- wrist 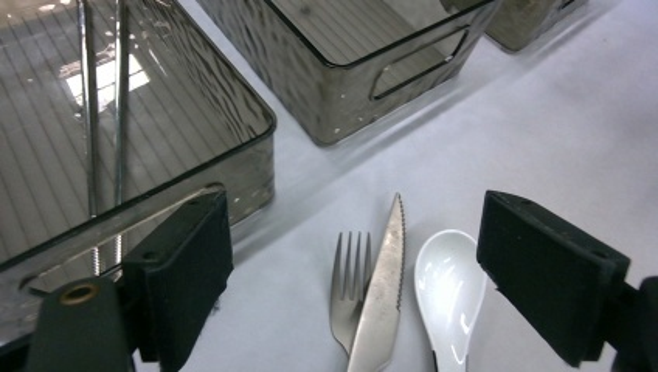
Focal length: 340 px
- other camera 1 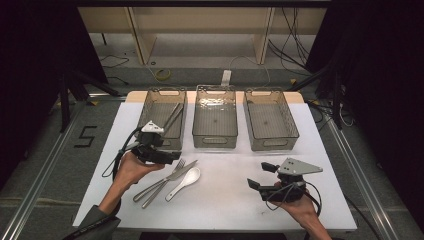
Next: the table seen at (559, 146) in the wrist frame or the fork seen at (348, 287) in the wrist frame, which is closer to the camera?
The fork, by the look of it.
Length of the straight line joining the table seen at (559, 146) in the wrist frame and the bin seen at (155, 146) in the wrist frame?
Close to 11.8 inches.
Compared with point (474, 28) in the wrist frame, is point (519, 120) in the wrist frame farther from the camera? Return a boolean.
True
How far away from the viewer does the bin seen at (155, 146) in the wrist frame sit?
8.8 inches or so.
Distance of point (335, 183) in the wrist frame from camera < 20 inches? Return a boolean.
True
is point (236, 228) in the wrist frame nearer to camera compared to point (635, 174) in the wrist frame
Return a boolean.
True
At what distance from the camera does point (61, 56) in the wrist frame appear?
Point (61, 56) in the wrist frame sits about 9.8 inches away.
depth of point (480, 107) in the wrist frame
It's roughly 10.7 inches from the lens.
